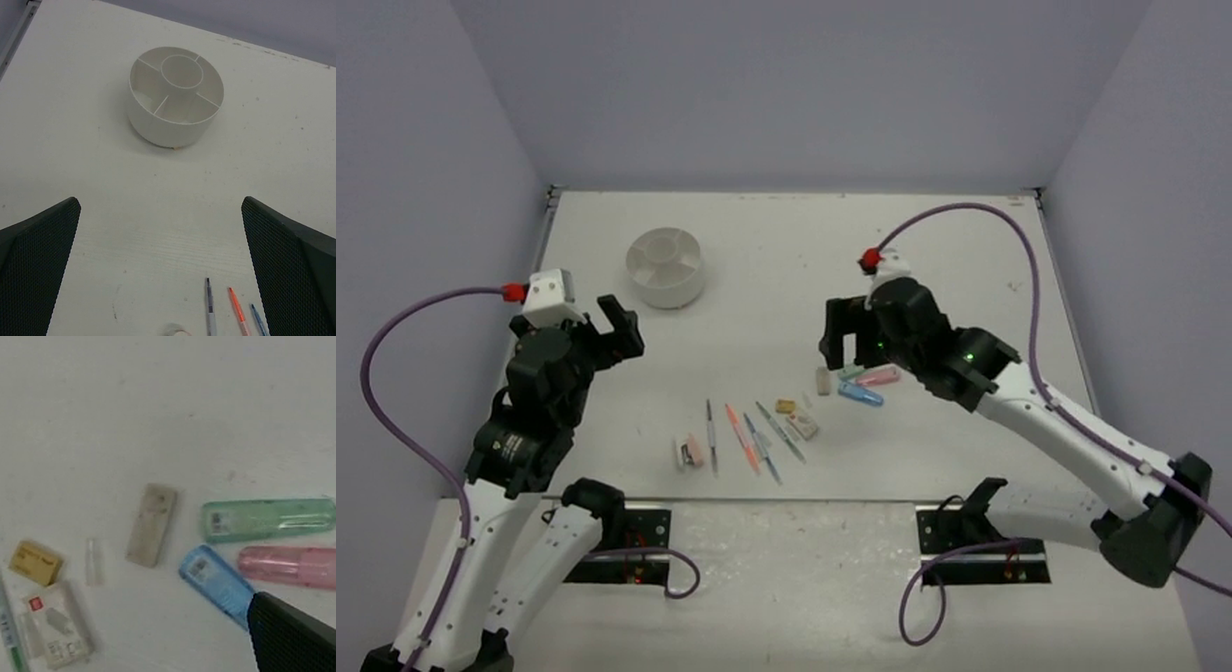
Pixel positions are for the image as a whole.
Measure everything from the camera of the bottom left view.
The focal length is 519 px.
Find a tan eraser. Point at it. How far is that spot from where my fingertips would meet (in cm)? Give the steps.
Where the fingertips would meet: at (101, 595), depth ~ 14.9 cm
Tan eraser: at (34, 562), depth ~ 36.2 cm
Forward = object depth - fingertip depth = 36.2 - 14.9 = 21.3 cm
Right of the fingertips ~ -4.9 cm
Down from the fingertips ~ 0.3 cm
Total distance = sqrt(forward**2 + right**2 + down**2) = sqrt(21.3**2 + (-4.9)**2 + 0.3**2) = 21.9 cm
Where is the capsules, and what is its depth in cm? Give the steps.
Position in the image: (270, 519)
Edge pixels: (268, 498), (271, 538)
Size in the image = sqrt((271 - 268)**2 + (538 - 498)**2) = 40 px
Real size ~ 2.5 cm
Distance from the camera = focal length * real size / size in the image = 519 * 2.5 / 40 = 32.4 cm
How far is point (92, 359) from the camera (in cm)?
37.1
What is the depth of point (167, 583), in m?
0.351
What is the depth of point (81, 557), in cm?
36.6
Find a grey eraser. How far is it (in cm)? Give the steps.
Position in the image: (151, 524)
Edge pixels: (139, 564), (164, 485)
Size in the image = sqrt((164 - 139)**2 + (564 - 485)**2) = 83 px
Real size ~ 5.6 cm
Distance from the camera = focal length * real size / size in the image = 519 * 5.6 / 83 = 35.0 cm
